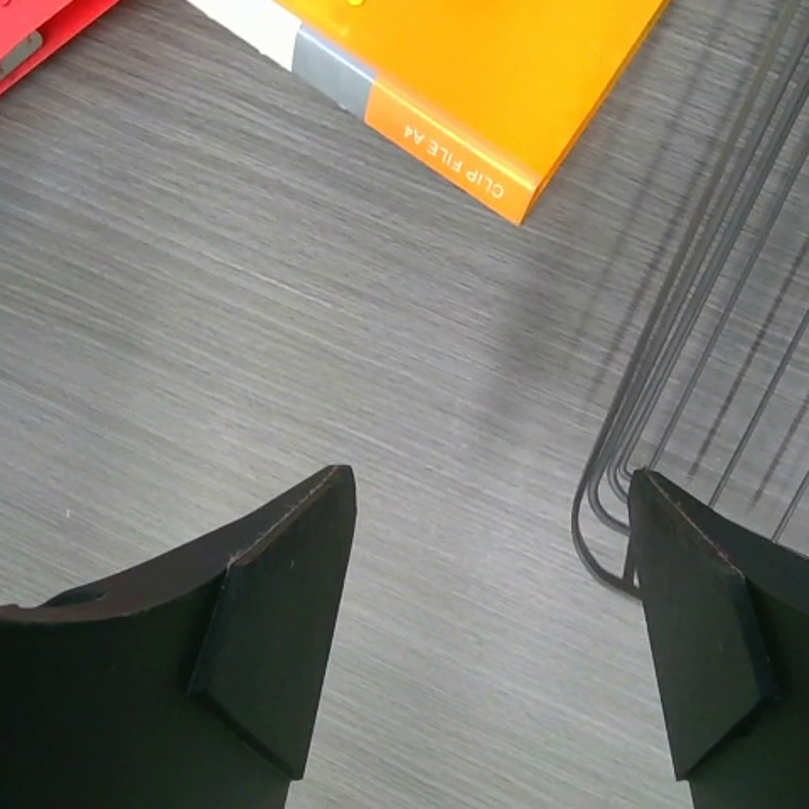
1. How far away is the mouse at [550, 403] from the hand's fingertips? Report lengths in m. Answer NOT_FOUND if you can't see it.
NOT_FOUND
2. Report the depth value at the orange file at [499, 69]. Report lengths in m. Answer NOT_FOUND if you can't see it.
0.279
